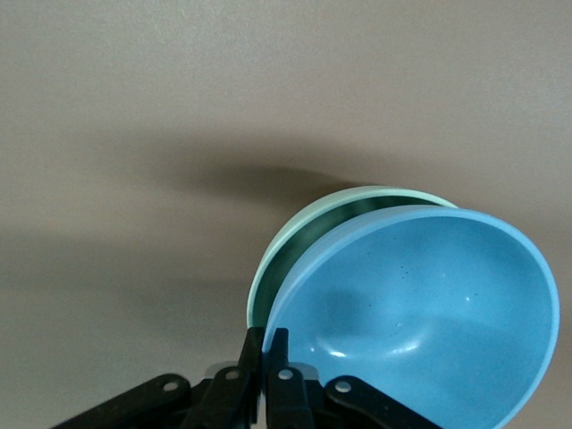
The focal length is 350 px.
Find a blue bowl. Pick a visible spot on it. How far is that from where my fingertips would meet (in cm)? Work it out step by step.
Where the fingertips would meet: pixel (267, 349), depth ≈ 16.4 cm
Blue bowl: pixel (427, 303), depth ≈ 18.5 cm
Ahead = object depth - fingertip depth = 18.5 - 16.4 = 2.1 cm
Right of the fingertips ≈ 8.5 cm
Down from the fingertips ≈ -1.7 cm
Straight-line distance = √(ahead² + right² + down²) = √(2.1² + 8.5² + (-1.7)²) = 8.9 cm
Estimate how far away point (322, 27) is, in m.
0.175
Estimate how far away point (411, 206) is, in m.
0.144
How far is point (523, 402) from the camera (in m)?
0.159
